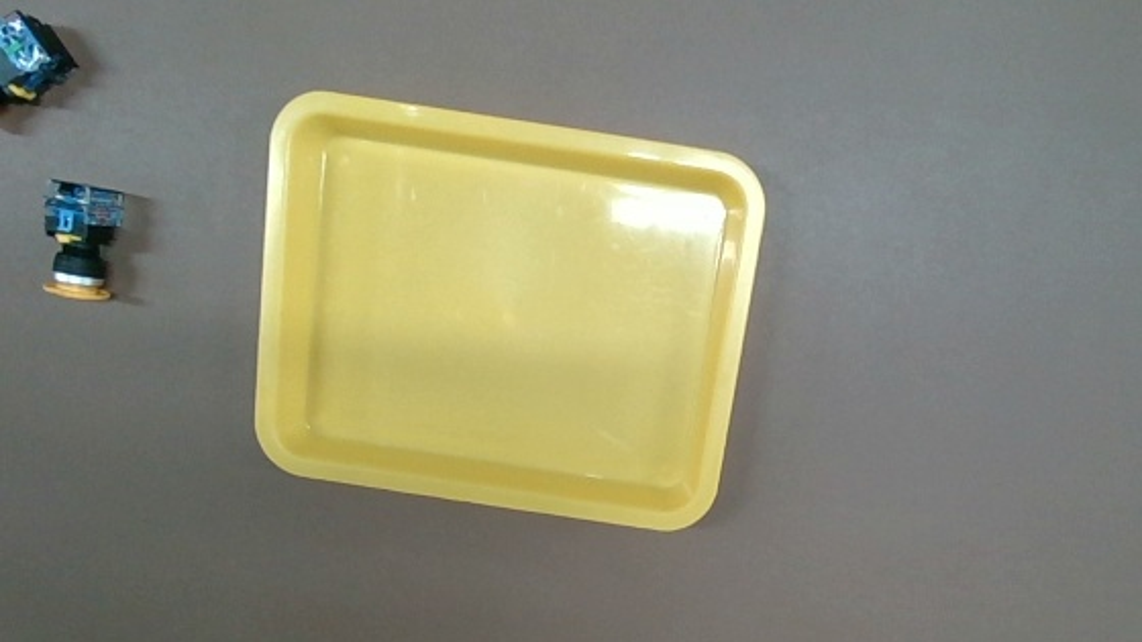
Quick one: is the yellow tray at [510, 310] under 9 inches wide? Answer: No.
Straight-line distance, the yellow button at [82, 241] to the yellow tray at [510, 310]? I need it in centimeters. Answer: 29.2 centimeters.
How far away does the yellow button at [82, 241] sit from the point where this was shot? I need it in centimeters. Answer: 53.2 centimeters.
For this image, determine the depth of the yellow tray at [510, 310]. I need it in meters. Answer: 0.565 meters.
